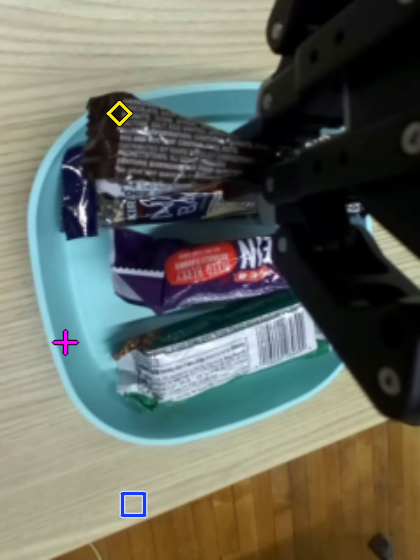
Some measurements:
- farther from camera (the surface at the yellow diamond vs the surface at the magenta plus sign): The surface at the magenta plus sign
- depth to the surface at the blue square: 28.2 cm
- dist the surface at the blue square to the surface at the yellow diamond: 24.9 cm
